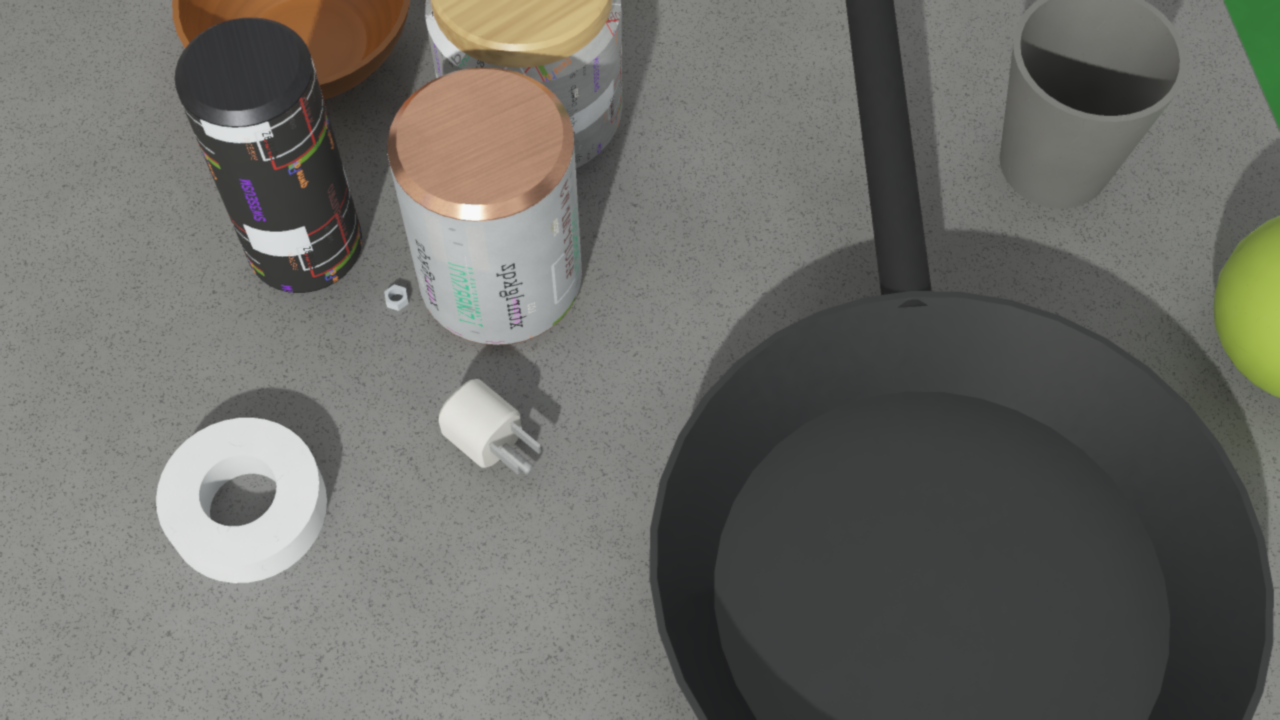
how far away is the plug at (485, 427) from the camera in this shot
64.4cm.

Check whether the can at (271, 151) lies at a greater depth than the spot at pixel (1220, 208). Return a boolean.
False

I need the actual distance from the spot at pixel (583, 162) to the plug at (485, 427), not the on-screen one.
15.5cm.

